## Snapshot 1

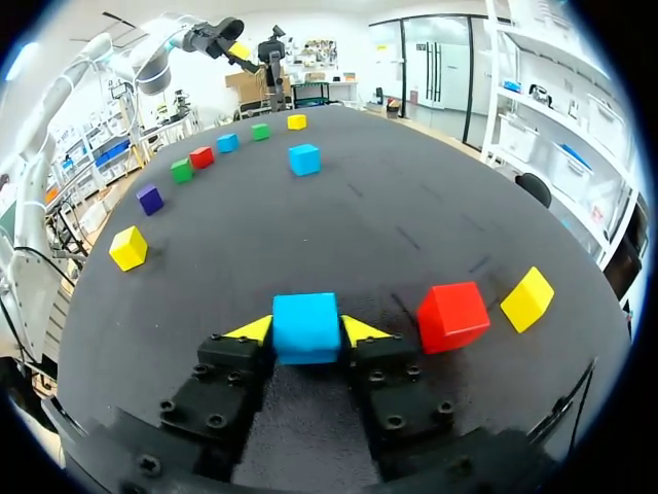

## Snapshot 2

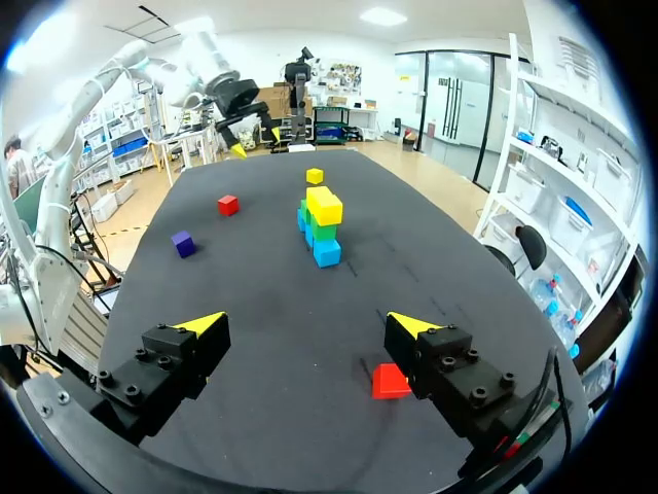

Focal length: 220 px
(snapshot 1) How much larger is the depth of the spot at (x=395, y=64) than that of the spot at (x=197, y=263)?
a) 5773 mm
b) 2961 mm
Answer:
b) 2961 mm
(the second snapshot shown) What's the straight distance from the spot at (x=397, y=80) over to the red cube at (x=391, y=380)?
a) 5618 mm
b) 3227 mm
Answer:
a) 5618 mm
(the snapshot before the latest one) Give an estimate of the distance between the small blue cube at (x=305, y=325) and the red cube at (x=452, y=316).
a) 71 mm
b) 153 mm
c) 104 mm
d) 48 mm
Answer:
a) 71 mm
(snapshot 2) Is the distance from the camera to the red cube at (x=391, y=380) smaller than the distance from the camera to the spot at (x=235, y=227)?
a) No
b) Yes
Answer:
b) Yes
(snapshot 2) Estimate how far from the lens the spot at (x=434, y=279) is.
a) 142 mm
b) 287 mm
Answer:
b) 287 mm
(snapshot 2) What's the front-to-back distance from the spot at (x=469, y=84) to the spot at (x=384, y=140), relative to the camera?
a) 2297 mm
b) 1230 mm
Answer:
a) 2297 mm
